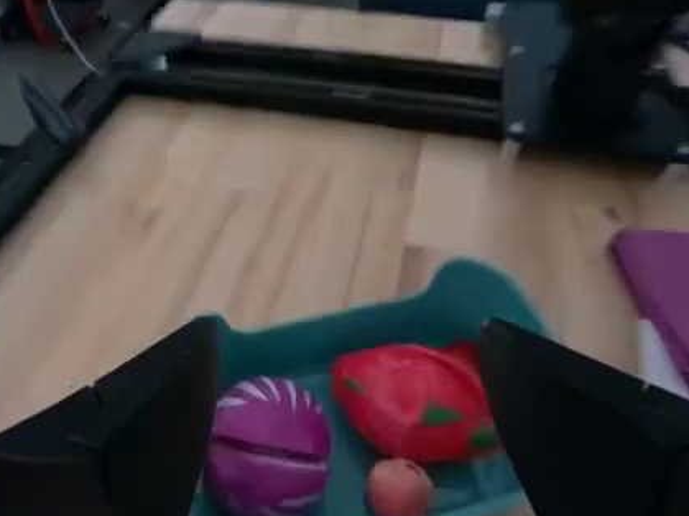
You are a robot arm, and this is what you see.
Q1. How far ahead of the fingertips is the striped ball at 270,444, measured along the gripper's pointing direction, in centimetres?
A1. 6.8

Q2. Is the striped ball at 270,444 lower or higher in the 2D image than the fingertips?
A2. lower

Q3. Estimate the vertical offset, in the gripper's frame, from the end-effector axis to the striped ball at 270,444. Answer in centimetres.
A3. 8.1 down

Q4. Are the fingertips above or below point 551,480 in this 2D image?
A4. above

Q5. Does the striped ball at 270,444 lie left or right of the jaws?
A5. left

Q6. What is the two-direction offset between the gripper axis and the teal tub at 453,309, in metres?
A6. 0.061 right and 0.053 down

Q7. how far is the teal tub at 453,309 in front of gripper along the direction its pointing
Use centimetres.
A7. 12.7

